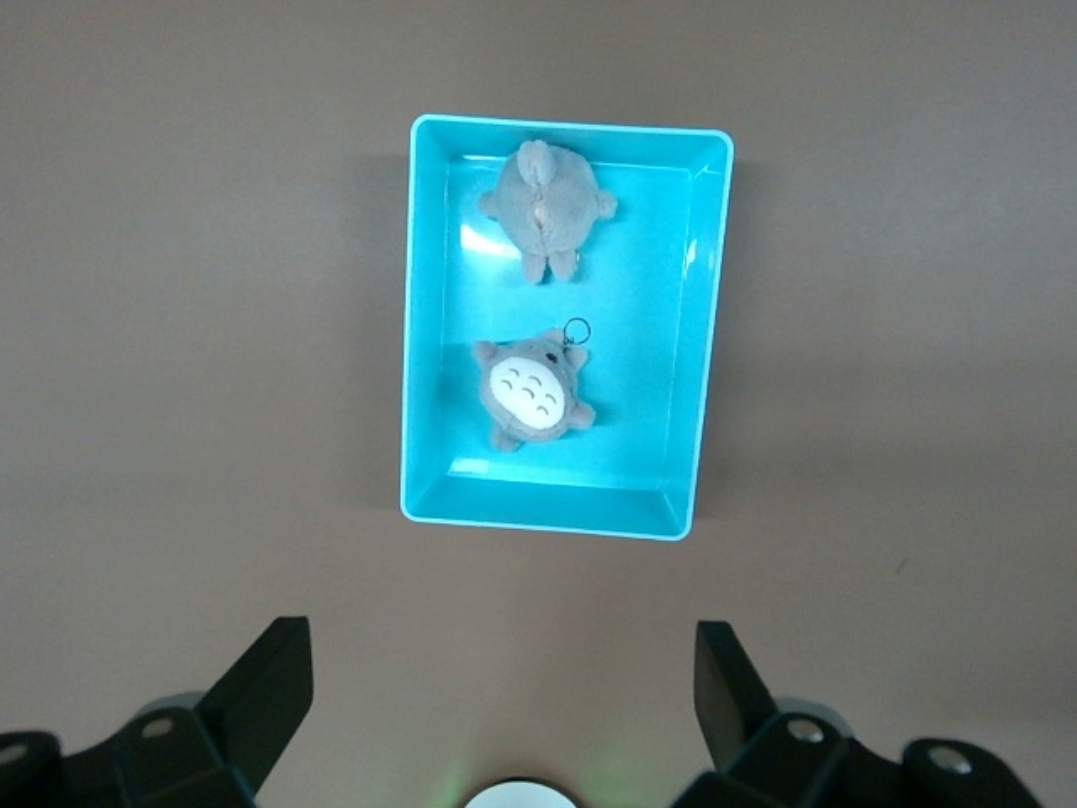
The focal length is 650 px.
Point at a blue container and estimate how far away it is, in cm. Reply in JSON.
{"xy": [428, 322], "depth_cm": 56.5}
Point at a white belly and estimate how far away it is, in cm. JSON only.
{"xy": [535, 393], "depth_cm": 54.9}
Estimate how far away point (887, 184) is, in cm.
57.6
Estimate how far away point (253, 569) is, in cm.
66.3
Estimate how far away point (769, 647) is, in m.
0.66
